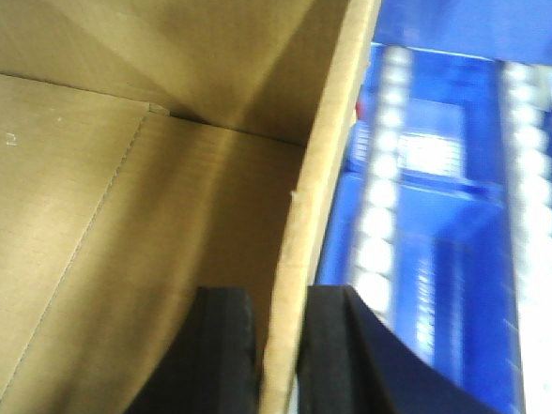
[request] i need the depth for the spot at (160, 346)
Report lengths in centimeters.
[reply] roughly 27.6cm
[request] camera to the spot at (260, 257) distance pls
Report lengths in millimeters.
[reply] roughly 307mm
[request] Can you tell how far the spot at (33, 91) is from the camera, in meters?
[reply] roughly 0.354m
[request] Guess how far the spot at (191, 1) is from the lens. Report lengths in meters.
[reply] roughly 0.243m
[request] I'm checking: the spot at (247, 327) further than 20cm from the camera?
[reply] no
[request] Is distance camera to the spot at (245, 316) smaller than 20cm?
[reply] yes
